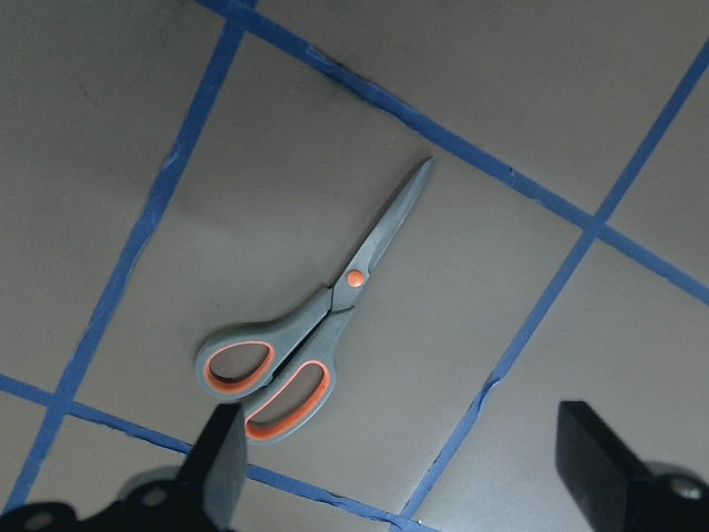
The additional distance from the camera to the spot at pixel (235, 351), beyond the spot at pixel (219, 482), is 19.6 centimeters.
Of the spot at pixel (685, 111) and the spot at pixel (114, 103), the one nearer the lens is the spot at pixel (114, 103).
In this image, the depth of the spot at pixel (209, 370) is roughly 30.4 centimeters.
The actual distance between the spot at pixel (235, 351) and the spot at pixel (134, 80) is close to 15.8 centimeters.
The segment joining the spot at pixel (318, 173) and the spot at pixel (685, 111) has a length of 22.6 centimeters.
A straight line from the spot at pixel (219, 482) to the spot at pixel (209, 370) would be 20.3 centimeters long.
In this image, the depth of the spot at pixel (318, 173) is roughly 28.8 centimeters.
